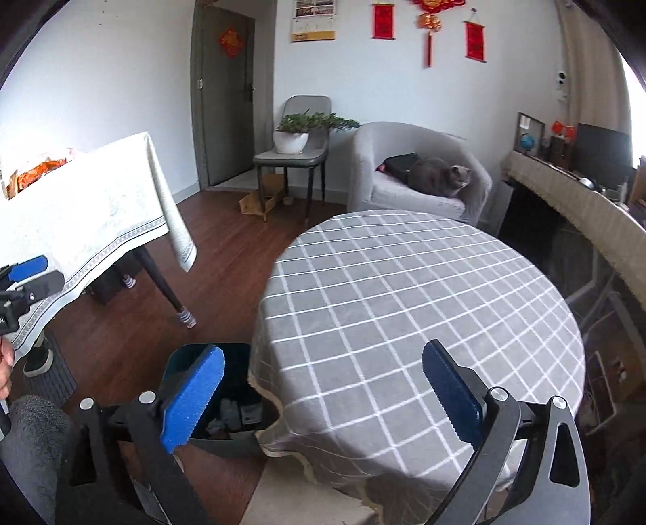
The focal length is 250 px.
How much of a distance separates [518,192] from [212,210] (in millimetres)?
2150

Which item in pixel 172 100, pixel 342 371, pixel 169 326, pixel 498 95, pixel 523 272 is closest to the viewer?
pixel 342 371

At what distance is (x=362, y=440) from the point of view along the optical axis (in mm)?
153

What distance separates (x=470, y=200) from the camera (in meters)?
1.010

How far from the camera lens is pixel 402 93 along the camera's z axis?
4.057 ft

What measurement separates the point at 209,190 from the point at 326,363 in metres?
2.409

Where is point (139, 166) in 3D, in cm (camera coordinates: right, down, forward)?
(-45.0, -25.9, 44.4)

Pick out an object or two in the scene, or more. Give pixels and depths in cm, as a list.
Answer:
- round grey-checked counter (404,303): 27.5 cm

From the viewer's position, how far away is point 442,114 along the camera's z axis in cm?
123.8

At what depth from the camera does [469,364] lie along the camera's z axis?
204 millimetres

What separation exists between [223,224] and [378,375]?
1.570 meters

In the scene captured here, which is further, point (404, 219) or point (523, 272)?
point (404, 219)

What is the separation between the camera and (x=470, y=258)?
1.179 feet

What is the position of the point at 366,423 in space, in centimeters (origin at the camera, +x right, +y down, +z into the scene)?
(3.5, 11.7, 16.5)

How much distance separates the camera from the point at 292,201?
1.804 metres

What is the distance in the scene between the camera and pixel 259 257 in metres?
1.245

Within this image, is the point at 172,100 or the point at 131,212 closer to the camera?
the point at 131,212

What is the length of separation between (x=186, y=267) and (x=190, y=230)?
0.981 m
